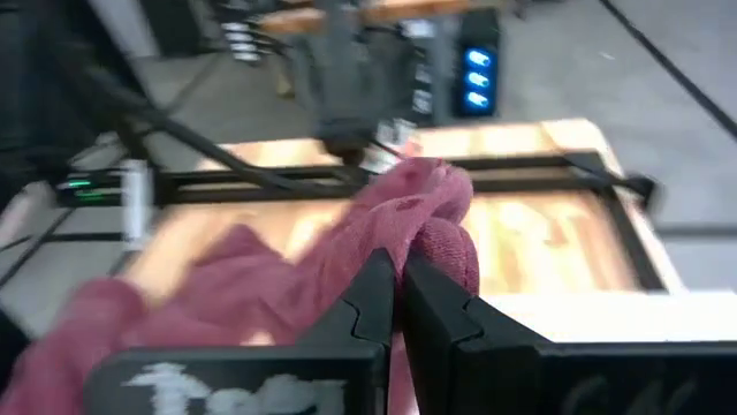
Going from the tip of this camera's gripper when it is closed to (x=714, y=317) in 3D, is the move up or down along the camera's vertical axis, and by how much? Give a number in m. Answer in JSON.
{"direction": "down", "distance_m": 0.055}

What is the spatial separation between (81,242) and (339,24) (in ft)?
6.947

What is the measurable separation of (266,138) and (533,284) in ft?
7.265

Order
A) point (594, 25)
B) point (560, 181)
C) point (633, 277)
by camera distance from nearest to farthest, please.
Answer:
1. point (633, 277)
2. point (560, 181)
3. point (594, 25)

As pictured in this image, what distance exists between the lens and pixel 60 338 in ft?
1.470

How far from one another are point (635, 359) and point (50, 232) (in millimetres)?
2735

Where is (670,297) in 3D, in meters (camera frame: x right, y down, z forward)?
(0.210, 0.064, 0.255)

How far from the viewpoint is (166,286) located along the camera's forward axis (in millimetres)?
553

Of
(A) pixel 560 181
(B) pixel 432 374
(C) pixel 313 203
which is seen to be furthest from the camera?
(C) pixel 313 203

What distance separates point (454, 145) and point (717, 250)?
1351 mm

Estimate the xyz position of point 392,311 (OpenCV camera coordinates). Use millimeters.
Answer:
(5, 20, 71)

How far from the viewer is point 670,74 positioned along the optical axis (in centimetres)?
224.5

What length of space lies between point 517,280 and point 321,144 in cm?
32.2

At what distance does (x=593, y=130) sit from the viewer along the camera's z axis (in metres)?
0.640

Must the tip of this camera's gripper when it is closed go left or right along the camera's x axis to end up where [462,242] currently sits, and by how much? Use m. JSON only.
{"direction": "right", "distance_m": 0.019}

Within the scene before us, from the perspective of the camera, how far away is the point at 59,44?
495 mm

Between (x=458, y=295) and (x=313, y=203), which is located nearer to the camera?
(x=458, y=295)

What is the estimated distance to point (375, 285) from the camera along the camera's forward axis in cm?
8.0

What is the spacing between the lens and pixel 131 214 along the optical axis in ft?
2.047

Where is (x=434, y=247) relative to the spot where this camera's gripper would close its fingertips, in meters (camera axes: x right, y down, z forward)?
(0.009, -0.006, 0.001)

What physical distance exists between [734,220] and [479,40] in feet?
4.319

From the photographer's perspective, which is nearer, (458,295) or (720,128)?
(458,295)

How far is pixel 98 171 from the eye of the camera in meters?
0.762

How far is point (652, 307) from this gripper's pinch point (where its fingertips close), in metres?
0.240

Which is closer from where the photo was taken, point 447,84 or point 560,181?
point 560,181

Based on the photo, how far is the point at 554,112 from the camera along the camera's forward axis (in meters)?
2.167

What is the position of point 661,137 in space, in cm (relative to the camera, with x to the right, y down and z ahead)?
(147.7, -33.5, 185.2)
